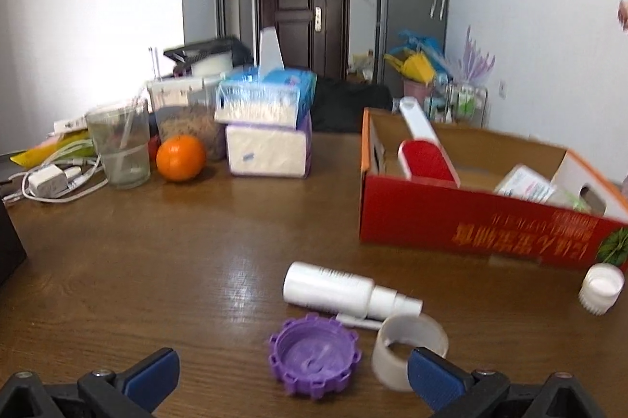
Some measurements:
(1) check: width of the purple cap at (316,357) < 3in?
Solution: yes
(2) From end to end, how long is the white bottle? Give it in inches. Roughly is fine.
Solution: approximately 4in
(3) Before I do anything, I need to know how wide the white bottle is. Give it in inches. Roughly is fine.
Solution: approximately 1in
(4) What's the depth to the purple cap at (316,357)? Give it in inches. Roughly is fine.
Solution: approximately 8in
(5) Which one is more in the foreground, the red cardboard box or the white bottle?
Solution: the white bottle
